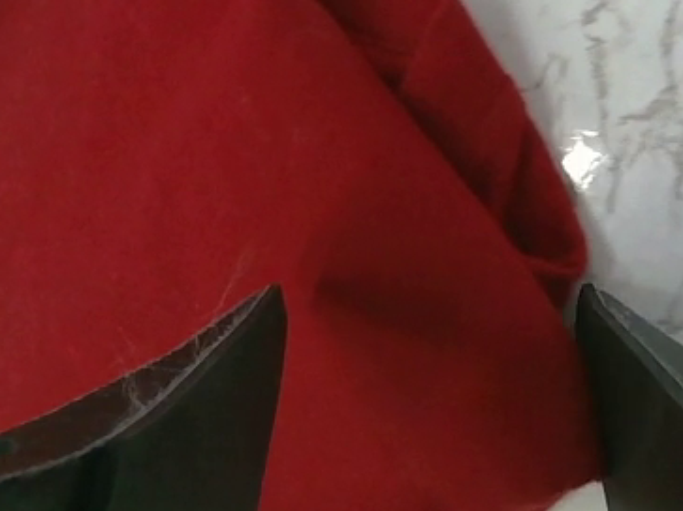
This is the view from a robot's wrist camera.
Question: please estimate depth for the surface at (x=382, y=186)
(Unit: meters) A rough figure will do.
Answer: 0.15 meters.

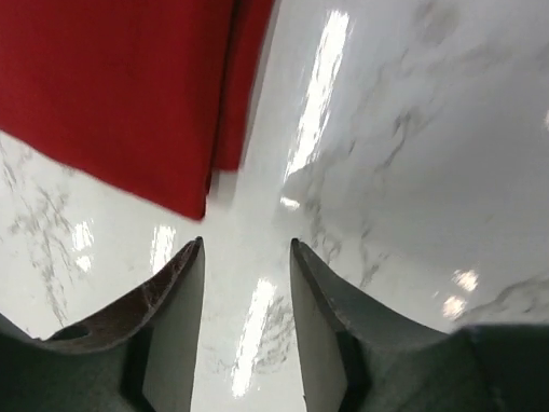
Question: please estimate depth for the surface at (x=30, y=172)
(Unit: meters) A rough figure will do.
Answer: 0.25 meters.

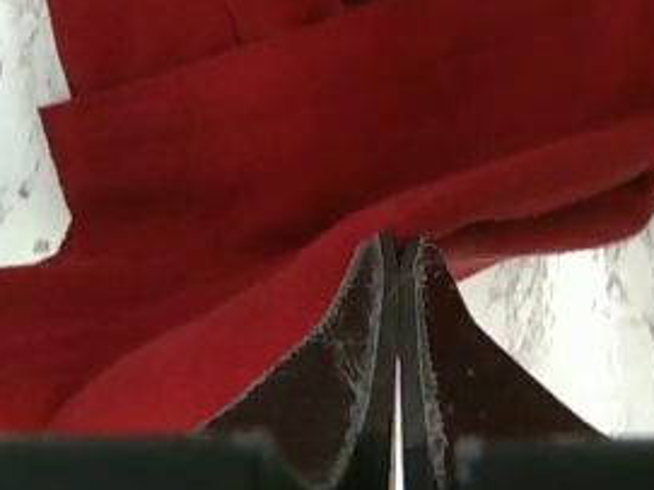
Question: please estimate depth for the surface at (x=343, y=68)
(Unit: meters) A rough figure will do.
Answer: 0.31 meters.

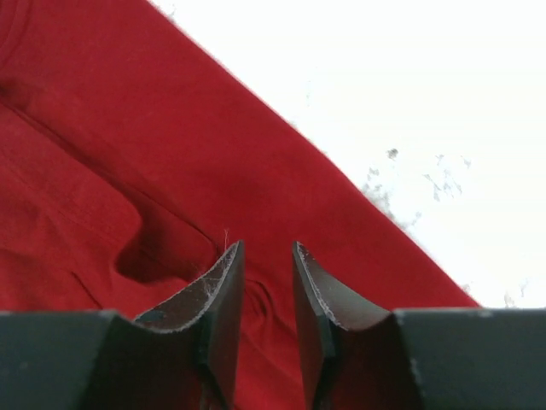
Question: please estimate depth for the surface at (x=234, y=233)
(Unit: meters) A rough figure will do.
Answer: 0.18 meters.

